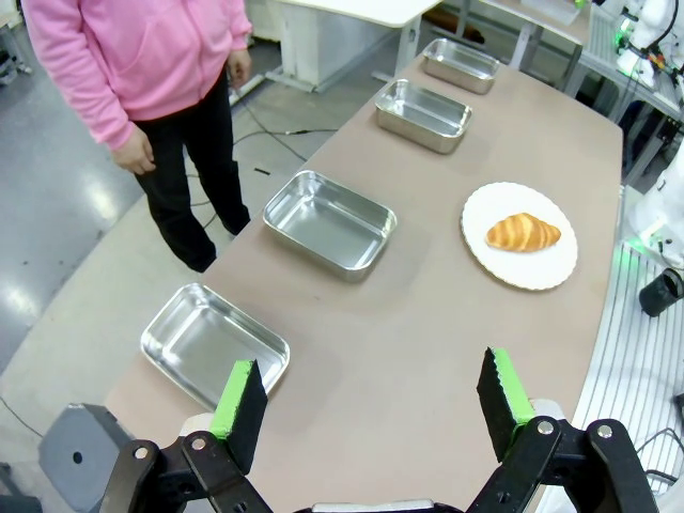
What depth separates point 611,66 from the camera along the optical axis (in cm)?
138.6

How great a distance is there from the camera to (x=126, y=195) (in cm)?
178.2

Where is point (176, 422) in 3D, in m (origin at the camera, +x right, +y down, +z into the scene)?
(-0.223, 0.216, 0.460)

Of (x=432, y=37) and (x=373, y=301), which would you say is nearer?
(x=373, y=301)

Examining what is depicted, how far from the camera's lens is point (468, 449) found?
45.9cm

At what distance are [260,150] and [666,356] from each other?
6.317 feet

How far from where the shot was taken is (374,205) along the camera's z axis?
0.594 meters

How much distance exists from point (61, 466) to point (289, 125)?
1.896 metres

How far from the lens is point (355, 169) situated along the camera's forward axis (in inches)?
27.56

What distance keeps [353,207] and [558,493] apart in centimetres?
61.4

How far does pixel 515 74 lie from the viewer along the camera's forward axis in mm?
926

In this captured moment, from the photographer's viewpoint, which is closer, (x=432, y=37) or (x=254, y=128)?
(x=254, y=128)

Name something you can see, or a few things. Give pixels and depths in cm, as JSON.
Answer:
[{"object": "bread", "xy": [523, 231], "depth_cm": 59.1}, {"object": "plate", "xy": [534, 273], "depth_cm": 59.0}]

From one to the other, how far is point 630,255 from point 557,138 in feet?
1.201

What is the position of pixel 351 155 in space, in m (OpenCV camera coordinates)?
(0.017, -0.203, 0.718)

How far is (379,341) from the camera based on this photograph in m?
0.536

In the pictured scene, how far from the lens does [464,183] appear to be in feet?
2.285

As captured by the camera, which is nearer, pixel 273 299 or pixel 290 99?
pixel 273 299
